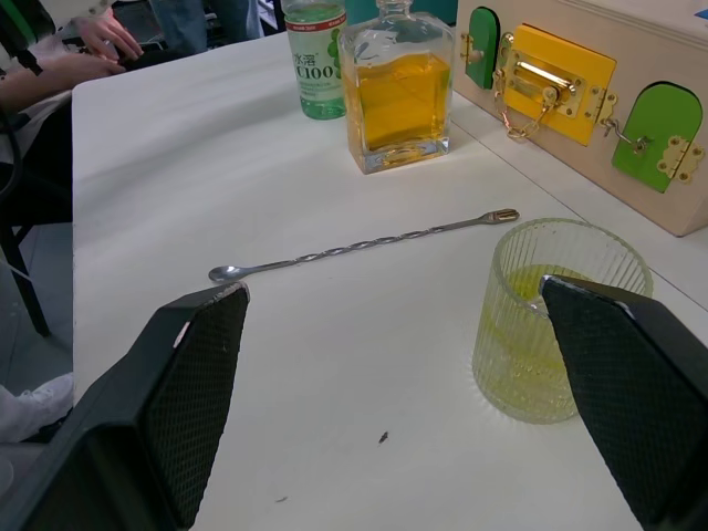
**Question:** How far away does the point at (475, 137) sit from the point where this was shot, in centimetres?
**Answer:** 44.8 centimetres

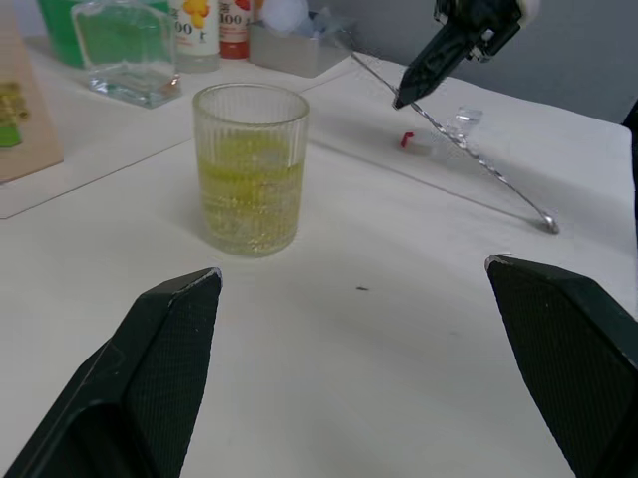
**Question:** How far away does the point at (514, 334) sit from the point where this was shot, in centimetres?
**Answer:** 8.9 centimetres

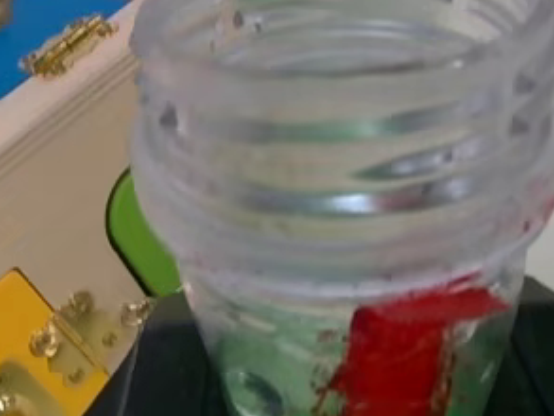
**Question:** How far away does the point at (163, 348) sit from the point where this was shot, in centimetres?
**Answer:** 7.0 centimetres

